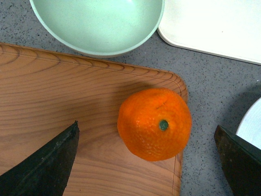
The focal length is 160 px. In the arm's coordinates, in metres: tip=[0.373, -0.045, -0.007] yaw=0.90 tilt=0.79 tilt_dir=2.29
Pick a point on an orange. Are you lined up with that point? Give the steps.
Orange: pixel (154, 123)
Spot straight below the gripper: (134, 132)
Gap right in the image ≈ 0.016 m
Gap up in the image ≈ 0.007 m
Image right, in the arm's axes = (cos(yaw), sin(yaw)) = (cos(0.90), sin(0.90)) = (0.622, 0.783)
Image up, in the arm's axes = (-sin(yaw), cos(yaw)) = (-0.783, 0.622)
Move = gap right * image right + gap up * image up = 0.016 * (0.622, 0.783) + 0.007 * (-0.783, 0.622) = (0.004, 0.017) m
Goal = tip + move = (0.373, -0.045) + (0.004, 0.017) = (0.377, -0.028) m
Length of the move = sqrt(0.004^2 + 0.017^2) = 0.017 m
Lined up (within 0.02 m)? 0.017 < 0.02, so yes
